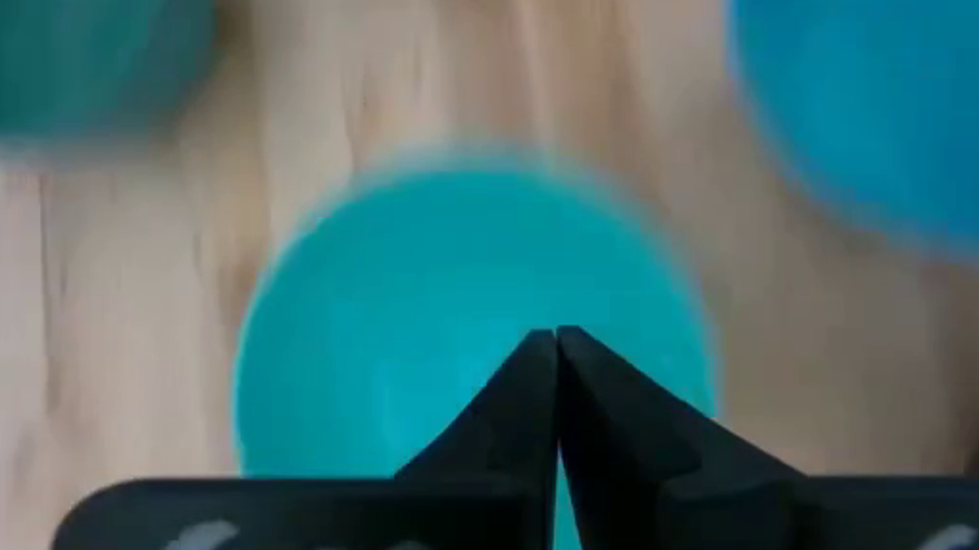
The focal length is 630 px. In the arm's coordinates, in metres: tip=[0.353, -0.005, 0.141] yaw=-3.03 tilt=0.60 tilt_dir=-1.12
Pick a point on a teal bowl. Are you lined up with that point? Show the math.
Teal bowl: pixel (472, 250)
Going straight down, the gripper lands at: (600, 369)
Error right in the image: about -0.043 m
Error up in the image: about 0.043 m
Image right, in the arm's axes = (cos(yaw), sin(yaw)) = (cos(-3.03), sin(-3.03)) = (-0.994, -0.111)
Image up, in the arm's axes = (-sin(yaw), cos(yaw)) = (0.111, -0.994)
Move = error right * image right + error up * image up = -0.043 * (-0.994, -0.111) + 0.043 * (0.111, -0.994) = (0.048, -0.038) m
Goal = tip + move = (0.353, -0.005) + (0.048, -0.038) = (0.401, -0.043) m
Distance to move = sqrt(0.048^2 + (-0.038)^2) = 0.061 m
Lined up (within 0.02 m)? 0.061 >= 0.02, so no
